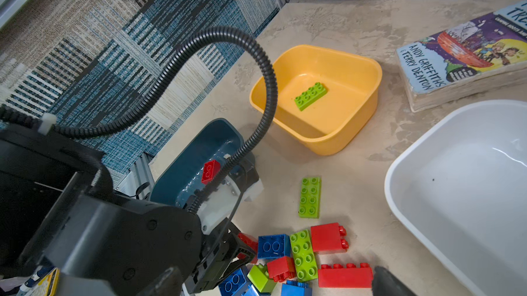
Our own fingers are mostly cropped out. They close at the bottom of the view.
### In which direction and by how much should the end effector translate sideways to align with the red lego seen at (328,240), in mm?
Laterally, the red lego seen at (328,240) lies away from the gripper tips by 67 mm right.

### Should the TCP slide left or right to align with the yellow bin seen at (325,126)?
To reach the yellow bin seen at (325,126), the hand has to go right.

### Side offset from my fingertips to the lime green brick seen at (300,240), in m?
The side-to-side move that centers the gripper on the lime green brick seen at (300,240) is 0.034 m right.

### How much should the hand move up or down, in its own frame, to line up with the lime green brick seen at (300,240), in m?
In gripper coordinates, the vertical correction needed to align with the lime green brick seen at (300,240) is 0.134 m down.

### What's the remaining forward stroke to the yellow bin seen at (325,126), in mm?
Measured along the approach axis, the fingertips are short of the yellow bin seen at (325,126) by 319 mm.

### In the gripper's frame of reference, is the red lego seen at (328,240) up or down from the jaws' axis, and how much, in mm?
The TCP, moving up or down in gripper coordinates to center on the red lego seen at (328,240), needs to go 111 mm down.

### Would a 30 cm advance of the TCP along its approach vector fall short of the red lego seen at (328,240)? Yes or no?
No

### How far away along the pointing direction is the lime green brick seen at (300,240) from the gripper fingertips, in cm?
The approach-axis offset between the TCP and the lime green brick seen at (300,240) is 16.1 cm.

